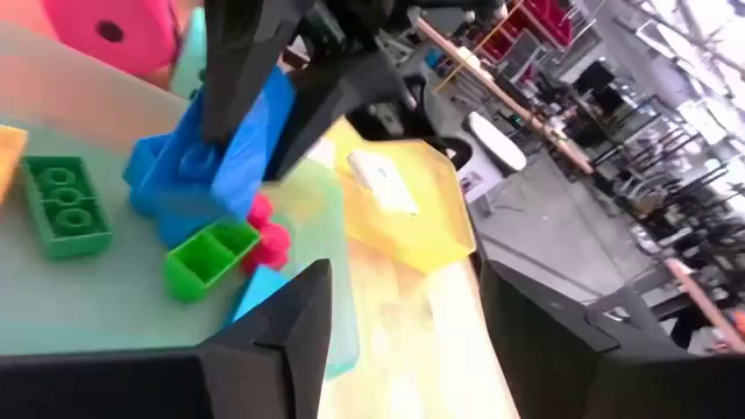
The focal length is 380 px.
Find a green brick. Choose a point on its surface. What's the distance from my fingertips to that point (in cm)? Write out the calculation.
Where the fingertips would meet: pixel (411, 278), depth ≈ 10.9 cm
Green brick: pixel (73, 227), depth ≈ 22.0 cm
Ahead = object depth − fingertip depth = 22.0 − 10.9 = 11.1 cm
Right of the fingertips ≈ -18.8 cm
Down from the fingertips ≈ -1.1 cm
Distance = √(ahead² + right² + down²) = √(11.1² + (-18.8)² + (-1.1)²) = 21.9 cm
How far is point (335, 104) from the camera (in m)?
0.157
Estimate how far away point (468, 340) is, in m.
0.427
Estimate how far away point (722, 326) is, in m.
1.784
